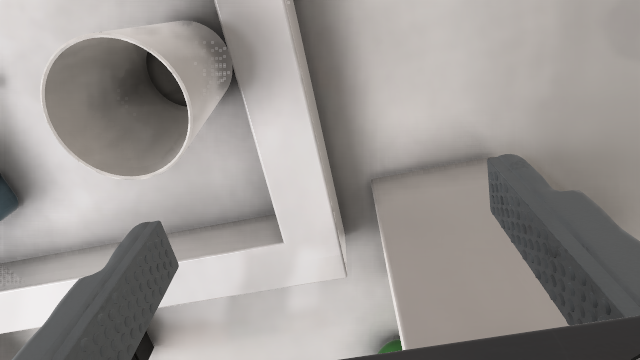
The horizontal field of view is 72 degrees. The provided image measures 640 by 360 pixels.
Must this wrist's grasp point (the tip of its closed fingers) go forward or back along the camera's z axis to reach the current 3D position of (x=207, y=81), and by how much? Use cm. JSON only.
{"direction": "forward", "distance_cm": 8.6}

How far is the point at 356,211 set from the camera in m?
0.38

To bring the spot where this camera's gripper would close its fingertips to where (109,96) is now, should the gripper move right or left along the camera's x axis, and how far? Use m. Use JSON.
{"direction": "left", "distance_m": 0.124}

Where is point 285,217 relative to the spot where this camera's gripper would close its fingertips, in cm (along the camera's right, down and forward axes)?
(-2.5, 1.4, 15.9)

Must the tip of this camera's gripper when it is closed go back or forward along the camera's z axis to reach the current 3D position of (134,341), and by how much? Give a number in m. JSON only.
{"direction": "back", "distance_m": 0.027}

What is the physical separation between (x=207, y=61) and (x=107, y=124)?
0.07 metres

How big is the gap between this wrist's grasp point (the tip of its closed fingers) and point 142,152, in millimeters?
139

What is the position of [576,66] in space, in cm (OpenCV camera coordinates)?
(18.7, -8.3, 32.3)

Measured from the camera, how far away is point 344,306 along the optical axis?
41.8 cm

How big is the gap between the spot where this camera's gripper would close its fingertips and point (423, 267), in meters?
0.11

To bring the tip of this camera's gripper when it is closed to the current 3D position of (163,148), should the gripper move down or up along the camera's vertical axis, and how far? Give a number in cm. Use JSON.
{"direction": "up", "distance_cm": 3.0}

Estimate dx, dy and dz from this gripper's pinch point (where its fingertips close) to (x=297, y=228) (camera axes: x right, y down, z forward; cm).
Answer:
(-1.7, 2.2, 16.3)

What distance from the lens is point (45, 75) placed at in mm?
199

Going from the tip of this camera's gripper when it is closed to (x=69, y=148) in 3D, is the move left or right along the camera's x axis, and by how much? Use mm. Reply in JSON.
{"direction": "left", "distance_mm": 122}

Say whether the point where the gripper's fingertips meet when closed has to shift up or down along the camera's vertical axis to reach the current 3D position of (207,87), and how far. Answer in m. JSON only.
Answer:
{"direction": "up", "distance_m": 0.061}

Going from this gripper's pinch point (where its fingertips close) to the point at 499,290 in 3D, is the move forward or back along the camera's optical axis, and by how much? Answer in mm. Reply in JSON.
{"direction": "forward", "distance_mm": 64}

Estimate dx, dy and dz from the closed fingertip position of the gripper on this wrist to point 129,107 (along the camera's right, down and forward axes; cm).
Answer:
(-11.9, -5.7, 12.2)

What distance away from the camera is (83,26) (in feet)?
1.00

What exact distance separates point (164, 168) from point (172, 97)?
0.12 m

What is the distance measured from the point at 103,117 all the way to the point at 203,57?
6.5 cm
